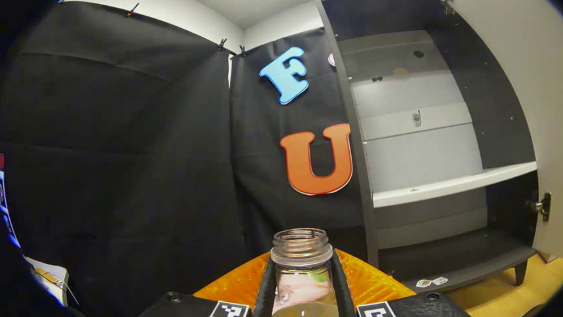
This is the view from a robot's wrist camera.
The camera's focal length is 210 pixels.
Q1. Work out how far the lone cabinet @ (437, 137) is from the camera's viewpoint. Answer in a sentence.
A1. As far as I can tell, the lone cabinet @ (437, 137) is 47.2 cm from the camera.

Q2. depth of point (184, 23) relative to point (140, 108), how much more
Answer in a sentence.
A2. The front-to-back separation from point (140, 108) back to point (184, 23) is 58.7 cm.

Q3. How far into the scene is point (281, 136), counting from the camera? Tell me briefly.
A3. The camera is separated from point (281, 136) by 90.2 cm.

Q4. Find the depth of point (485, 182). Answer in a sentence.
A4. As far as I can tell, point (485, 182) is 19.9 cm from the camera.

